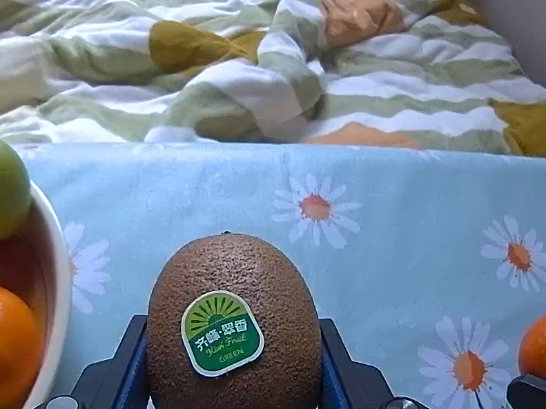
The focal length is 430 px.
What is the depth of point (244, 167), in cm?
26.9
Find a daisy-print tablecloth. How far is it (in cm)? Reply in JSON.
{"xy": [375, 239], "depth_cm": 24.2}
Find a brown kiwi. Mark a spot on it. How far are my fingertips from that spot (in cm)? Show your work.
Where the fingertips would meet: at (233, 330), depth ≈ 13.1 cm
Brown kiwi: at (234, 343), depth ≈ 9.5 cm
Forward = object depth − fingertip depth = 9.5 − 13.1 = -3.6 cm
Right of the fingertips ≈ 0.0 cm
Down from the fingertips ≈ -0.6 cm
Total distance = √(forward² + right² + down²) = √((-3.6)² + 0.0² + (-0.6)²) = 3.6 cm
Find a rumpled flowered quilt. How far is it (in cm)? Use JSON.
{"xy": [168, 39], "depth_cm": 59.9}
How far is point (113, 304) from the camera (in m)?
0.208
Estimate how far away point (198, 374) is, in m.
0.094
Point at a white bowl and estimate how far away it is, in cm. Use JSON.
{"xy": [54, 281], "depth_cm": 17.5}
